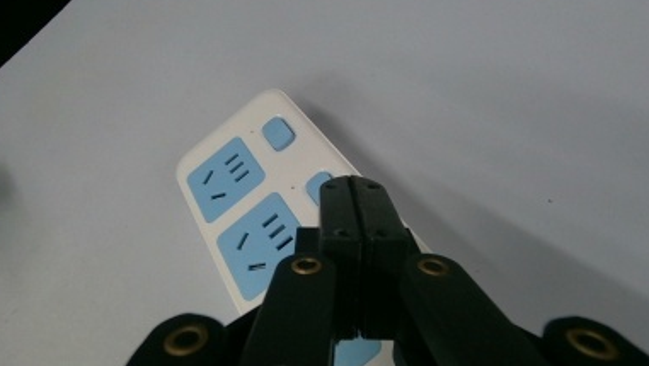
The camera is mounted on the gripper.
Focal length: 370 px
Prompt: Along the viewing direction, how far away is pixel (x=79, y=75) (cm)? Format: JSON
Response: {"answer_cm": 33.5}

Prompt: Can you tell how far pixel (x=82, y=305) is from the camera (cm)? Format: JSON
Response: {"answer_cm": 20.9}

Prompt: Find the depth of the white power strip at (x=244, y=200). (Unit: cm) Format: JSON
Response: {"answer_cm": 16.2}

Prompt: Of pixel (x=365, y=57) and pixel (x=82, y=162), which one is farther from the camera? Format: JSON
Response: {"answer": "pixel (x=82, y=162)"}

